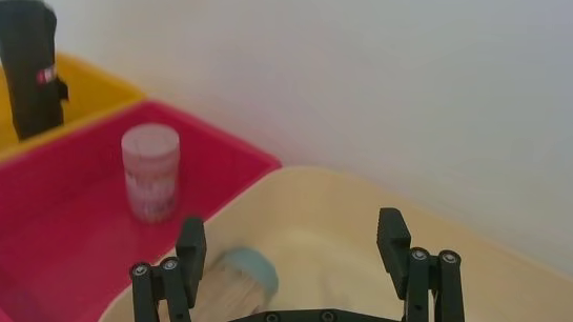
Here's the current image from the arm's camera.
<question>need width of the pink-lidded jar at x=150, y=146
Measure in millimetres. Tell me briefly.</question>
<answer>Measured across, the pink-lidded jar at x=150, y=146 comes to 43 millimetres.</answer>
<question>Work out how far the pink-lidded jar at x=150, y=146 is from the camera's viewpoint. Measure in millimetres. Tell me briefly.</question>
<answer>The depth of the pink-lidded jar at x=150, y=146 is 352 millimetres.</answer>
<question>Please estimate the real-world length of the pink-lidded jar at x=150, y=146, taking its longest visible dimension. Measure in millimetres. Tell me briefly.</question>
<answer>From one end to the other, the pink-lidded jar at x=150, y=146 is roughly 90 millimetres.</answer>
